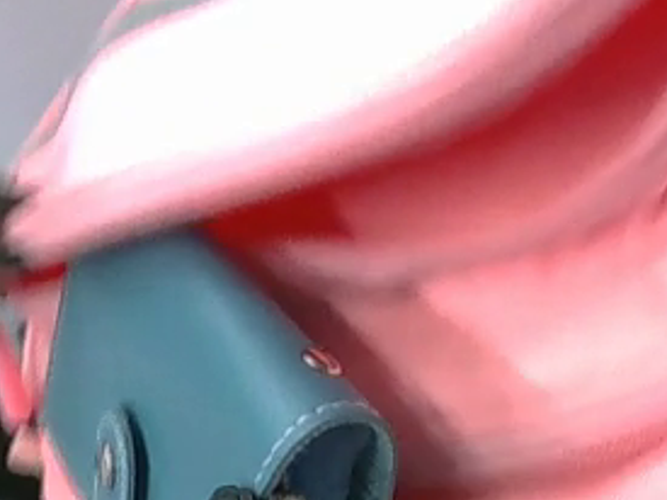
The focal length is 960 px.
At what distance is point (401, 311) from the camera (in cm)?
17.6

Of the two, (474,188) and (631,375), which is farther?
(474,188)

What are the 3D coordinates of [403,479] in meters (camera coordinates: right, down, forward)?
(0.012, 0.039, 0.160)

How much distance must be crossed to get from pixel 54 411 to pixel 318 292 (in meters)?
0.079

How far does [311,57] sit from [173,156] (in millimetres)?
31

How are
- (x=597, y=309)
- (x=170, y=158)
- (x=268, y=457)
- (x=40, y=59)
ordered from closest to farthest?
(x=268, y=457) < (x=597, y=309) < (x=170, y=158) < (x=40, y=59)

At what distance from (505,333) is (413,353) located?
17 millimetres

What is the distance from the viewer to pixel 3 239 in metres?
0.204

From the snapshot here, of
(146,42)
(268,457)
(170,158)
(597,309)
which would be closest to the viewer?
(268,457)

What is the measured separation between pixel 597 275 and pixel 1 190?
12.5cm

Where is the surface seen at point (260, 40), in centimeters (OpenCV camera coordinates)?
(-1.4, -3.8, 18.0)

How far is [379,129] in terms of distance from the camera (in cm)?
15.2

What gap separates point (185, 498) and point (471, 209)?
0.069 m

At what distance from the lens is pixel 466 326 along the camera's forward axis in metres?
0.168

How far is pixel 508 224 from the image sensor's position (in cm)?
16.6

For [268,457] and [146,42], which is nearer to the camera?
[268,457]

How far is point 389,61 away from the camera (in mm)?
155

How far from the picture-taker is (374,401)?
0.167 m

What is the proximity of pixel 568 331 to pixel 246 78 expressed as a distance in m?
0.072

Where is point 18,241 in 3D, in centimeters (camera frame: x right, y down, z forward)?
(-6.8, -0.2, 20.3)

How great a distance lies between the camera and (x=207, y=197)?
17.1cm

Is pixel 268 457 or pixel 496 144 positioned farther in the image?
pixel 496 144

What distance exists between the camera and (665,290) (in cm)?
14.9
